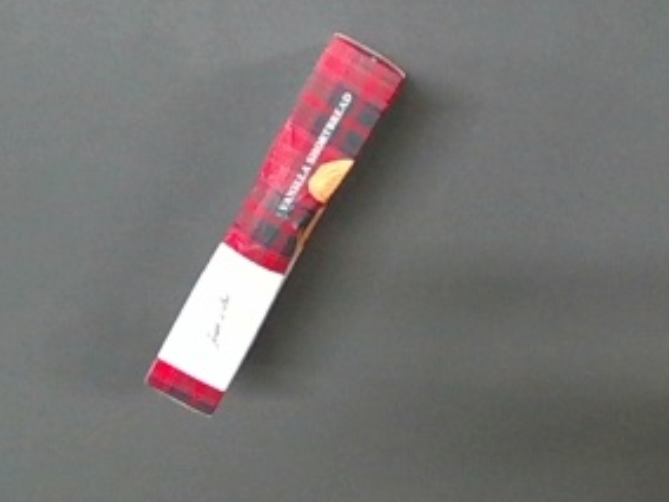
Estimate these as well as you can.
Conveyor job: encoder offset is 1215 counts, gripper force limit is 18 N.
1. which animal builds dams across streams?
the beaver
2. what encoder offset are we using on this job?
The encoder offset is 1215 counts.
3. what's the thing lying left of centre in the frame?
a shortbread box
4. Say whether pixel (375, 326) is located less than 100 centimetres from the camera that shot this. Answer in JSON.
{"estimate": true}
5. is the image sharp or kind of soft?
It's rather soft and low-res, with fine detail blurred.
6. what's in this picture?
A narrow red tartan box of vanilla shortbread with a white label section, lying at an angle on a plain grey surface.
